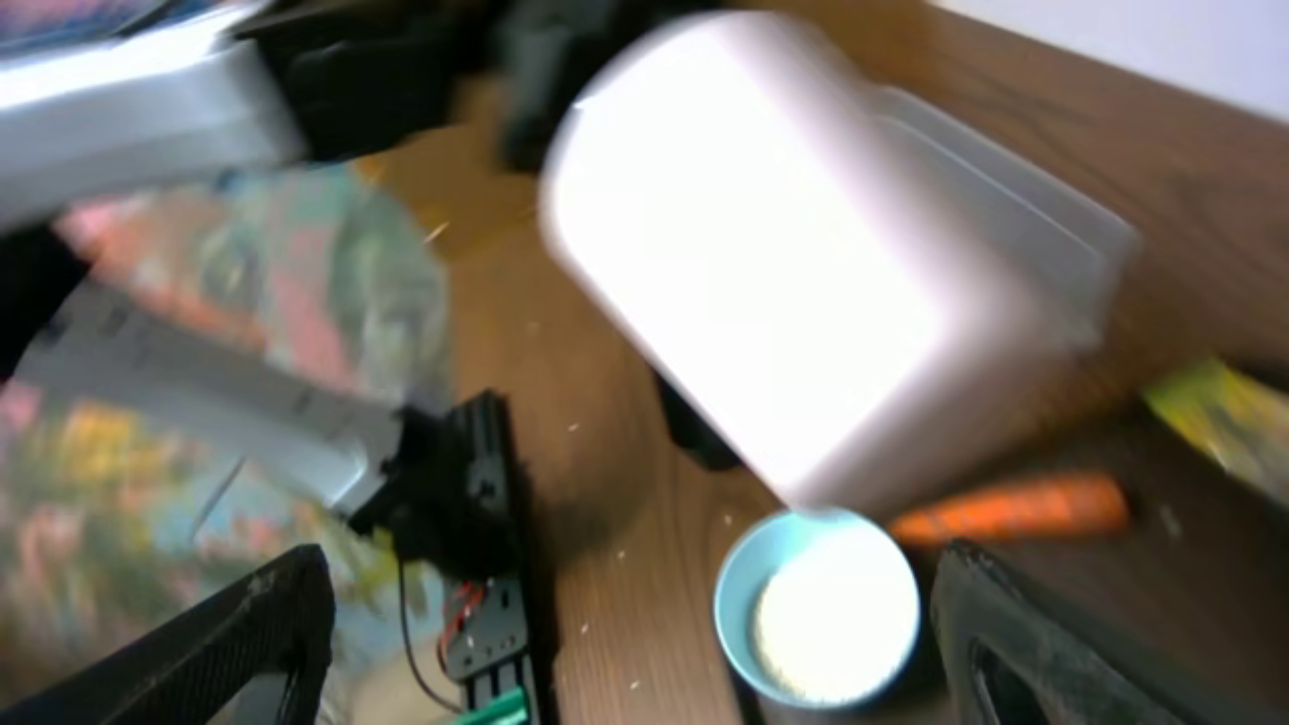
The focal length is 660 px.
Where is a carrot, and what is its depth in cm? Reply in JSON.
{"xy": [1072, 504], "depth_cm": 38.7}
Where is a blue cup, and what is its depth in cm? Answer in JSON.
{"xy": [790, 532], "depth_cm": 43.7}
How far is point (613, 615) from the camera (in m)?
0.49
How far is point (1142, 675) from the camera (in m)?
0.06
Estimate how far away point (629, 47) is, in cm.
19.0
